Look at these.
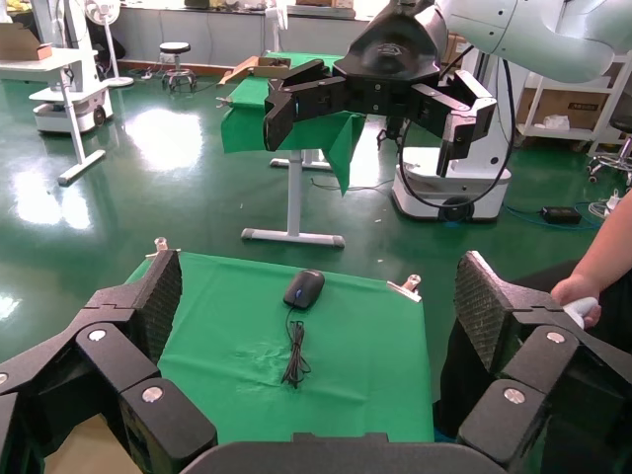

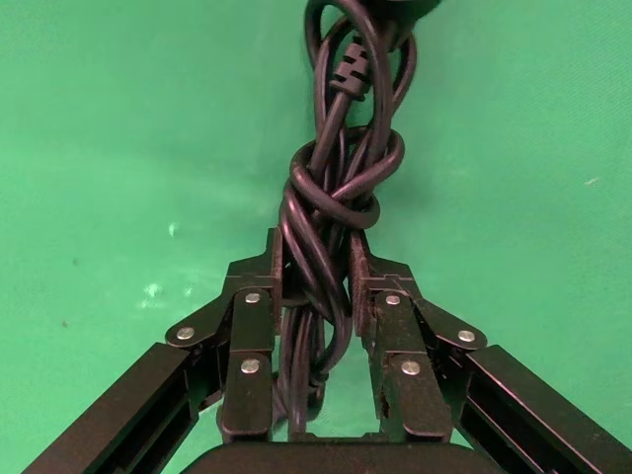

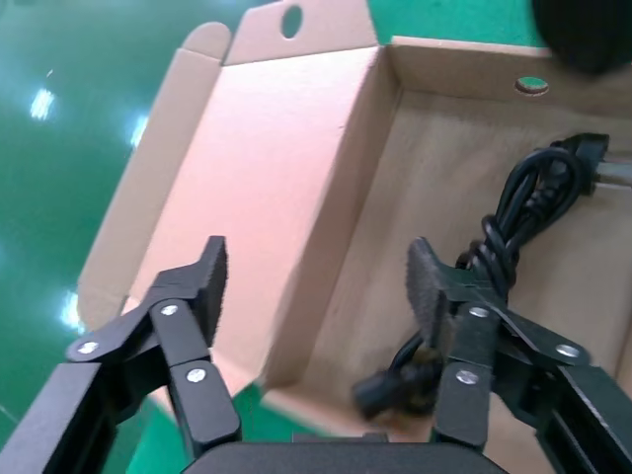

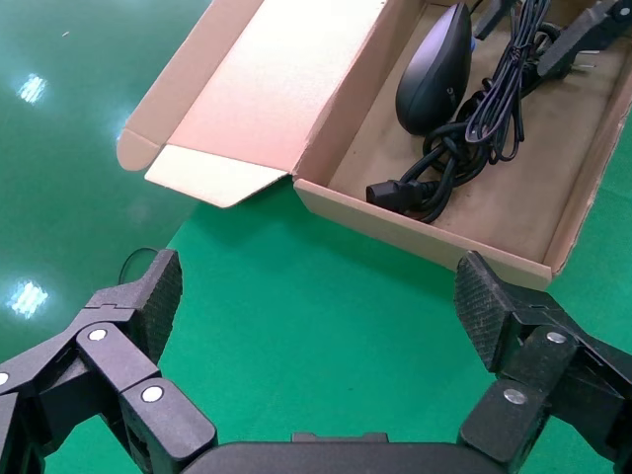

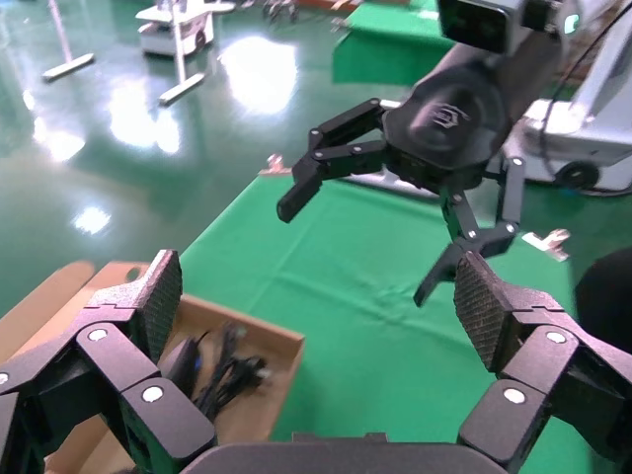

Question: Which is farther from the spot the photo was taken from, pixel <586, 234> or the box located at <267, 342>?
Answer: pixel <586, 234>

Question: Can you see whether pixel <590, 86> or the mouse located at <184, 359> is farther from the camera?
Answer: pixel <590, 86>

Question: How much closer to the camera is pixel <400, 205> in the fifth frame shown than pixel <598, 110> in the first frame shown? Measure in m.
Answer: 2.55 m

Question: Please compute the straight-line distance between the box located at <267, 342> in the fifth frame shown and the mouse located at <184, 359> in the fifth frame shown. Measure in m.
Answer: around 0.11 m

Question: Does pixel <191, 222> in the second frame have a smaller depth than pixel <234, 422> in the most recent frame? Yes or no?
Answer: yes

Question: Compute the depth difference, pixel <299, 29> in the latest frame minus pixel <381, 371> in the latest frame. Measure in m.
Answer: around 3.41 m

